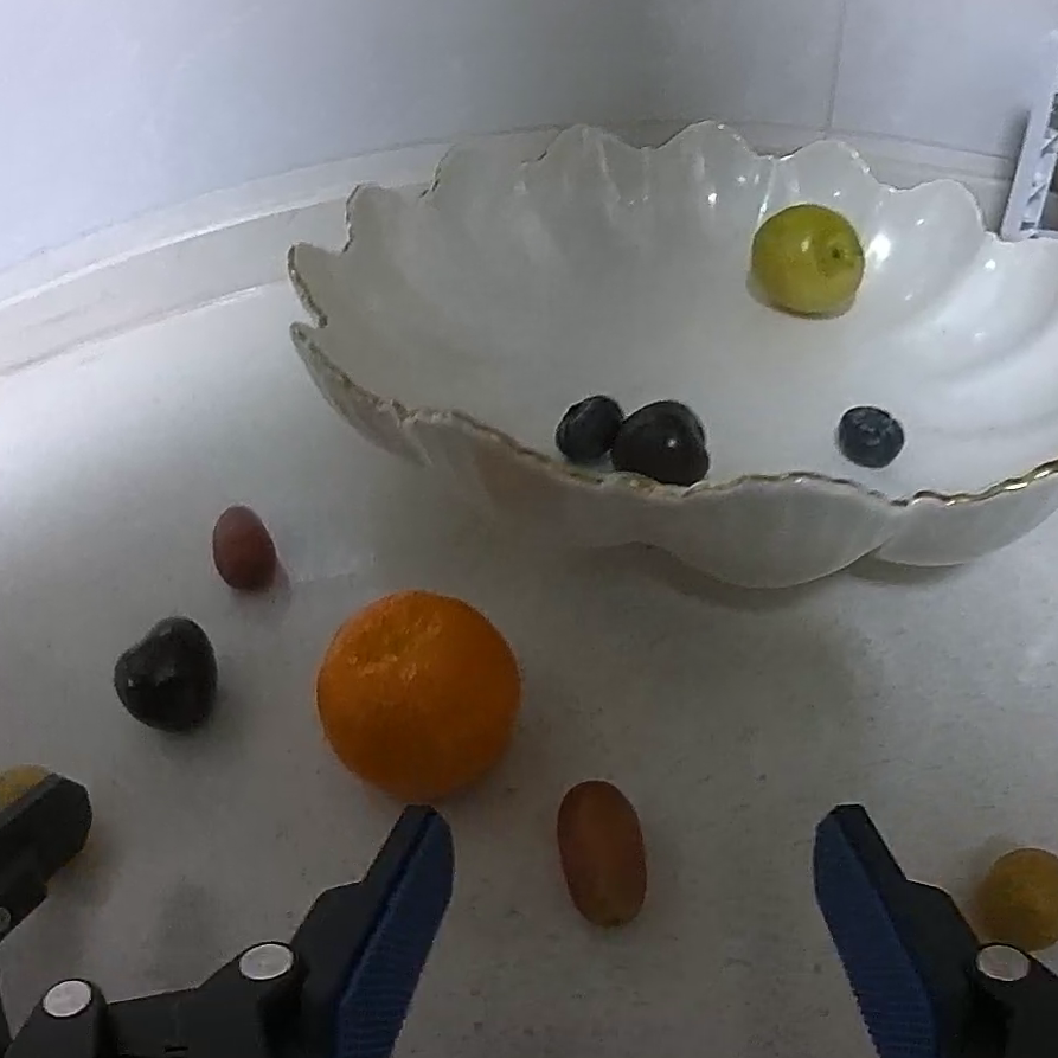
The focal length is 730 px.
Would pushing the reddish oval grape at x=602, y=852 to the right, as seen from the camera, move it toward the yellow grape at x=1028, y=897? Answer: yes
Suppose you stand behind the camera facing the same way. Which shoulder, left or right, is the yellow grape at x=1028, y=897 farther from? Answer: left
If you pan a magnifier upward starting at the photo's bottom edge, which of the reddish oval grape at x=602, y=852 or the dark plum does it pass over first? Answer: the reddish oval grape
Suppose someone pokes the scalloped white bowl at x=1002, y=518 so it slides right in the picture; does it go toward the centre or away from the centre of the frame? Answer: away from the centre
